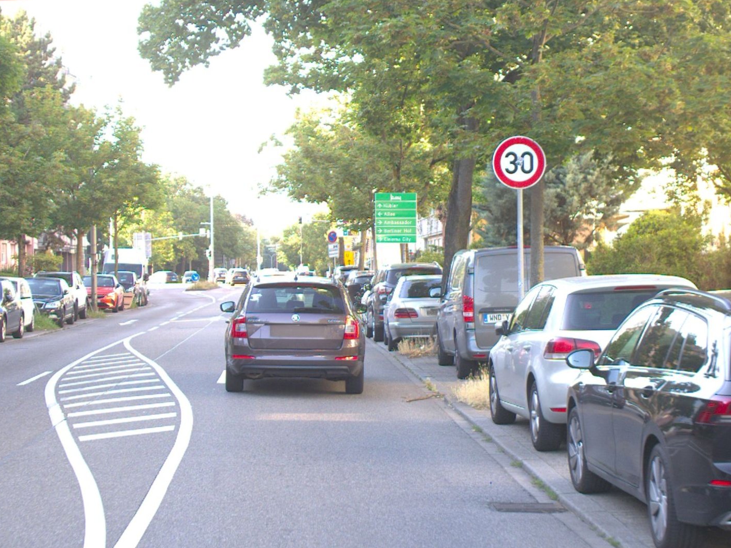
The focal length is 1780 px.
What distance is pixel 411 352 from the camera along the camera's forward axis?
31590 mm

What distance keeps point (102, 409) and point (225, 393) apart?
3.02 metres

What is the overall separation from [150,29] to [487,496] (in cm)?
1970

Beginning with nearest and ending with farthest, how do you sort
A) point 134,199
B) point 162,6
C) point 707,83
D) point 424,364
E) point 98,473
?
1. point 98,473
2. point 707,83
3. point 424,364
4. point 162,6
5. point 134,199

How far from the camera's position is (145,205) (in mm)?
74374

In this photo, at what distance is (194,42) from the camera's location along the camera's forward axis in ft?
96.0

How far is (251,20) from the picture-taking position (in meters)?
30.7

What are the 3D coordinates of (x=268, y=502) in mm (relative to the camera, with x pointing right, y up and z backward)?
(-652, -1523, -11913)

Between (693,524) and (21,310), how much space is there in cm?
3204

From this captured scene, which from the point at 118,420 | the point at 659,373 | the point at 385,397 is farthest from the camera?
the point at 385,397

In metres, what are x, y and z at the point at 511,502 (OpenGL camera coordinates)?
(1.02, -1.59, -12.47)

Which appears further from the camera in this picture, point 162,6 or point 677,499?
point 162,6

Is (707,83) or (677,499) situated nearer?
(677,499)

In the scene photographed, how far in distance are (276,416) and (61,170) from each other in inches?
1261

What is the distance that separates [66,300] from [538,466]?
38.8 meters

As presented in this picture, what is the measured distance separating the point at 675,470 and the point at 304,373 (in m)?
11.1

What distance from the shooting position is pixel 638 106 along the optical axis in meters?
19.2

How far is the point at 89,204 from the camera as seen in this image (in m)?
61.3

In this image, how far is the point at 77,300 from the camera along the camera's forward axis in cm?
5208

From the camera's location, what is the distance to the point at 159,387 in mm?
22468

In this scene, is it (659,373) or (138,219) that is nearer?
(659,373)

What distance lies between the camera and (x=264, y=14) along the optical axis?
95.5 ft

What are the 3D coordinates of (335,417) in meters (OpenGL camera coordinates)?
(-0.32, -1.51, -18.79)
